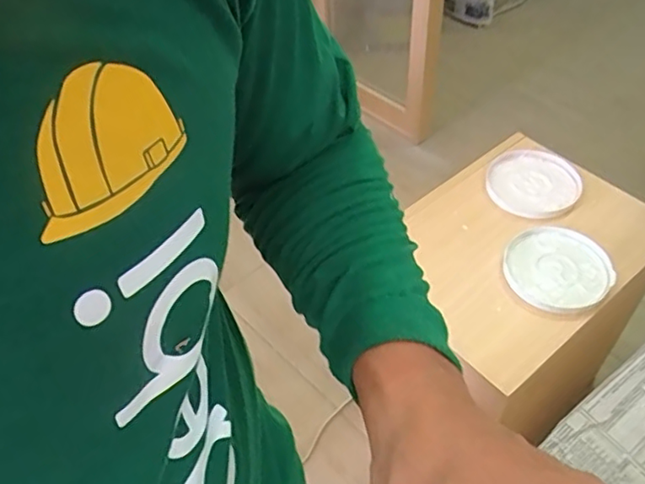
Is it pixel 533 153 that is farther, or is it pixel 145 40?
pixel 533 153

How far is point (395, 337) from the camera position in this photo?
28.2 centimetres

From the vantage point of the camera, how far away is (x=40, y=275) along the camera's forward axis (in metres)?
0.189

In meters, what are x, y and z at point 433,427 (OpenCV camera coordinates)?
(0.045, 0.075, 0.239)

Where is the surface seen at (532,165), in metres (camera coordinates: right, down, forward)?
(0.424, -0.154, 1.191)

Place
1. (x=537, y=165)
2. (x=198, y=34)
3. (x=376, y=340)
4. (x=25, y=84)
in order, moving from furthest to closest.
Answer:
1. (x=537, y=165)
2. (x=376, y=340)
3. (x=198, y=34)
4. (x=25, y=84)

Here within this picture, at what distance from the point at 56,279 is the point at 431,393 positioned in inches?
6.24

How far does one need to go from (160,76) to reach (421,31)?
1782 mm

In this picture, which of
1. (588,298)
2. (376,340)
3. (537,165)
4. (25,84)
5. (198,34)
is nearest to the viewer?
(25,84)

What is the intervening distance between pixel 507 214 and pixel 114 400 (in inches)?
38.56

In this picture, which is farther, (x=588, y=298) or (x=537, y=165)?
(x=537, y=165)

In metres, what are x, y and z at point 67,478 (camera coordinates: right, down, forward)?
(-0.098, 0.090, 0.225)

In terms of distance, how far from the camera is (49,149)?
18.3 centimetres

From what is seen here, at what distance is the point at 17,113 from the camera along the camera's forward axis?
173 millimetres

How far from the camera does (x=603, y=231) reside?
114.9 cm

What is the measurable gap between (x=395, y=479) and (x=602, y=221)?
3.478 ft

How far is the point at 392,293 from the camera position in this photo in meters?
0.298

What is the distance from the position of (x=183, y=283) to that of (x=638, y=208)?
3.627 ft

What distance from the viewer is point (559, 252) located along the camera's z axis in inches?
40.60

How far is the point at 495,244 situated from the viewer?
106.6 cm

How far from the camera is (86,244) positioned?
0.197m

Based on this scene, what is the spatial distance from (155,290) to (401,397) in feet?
0.373

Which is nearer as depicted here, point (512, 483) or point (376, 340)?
point (512, 483)
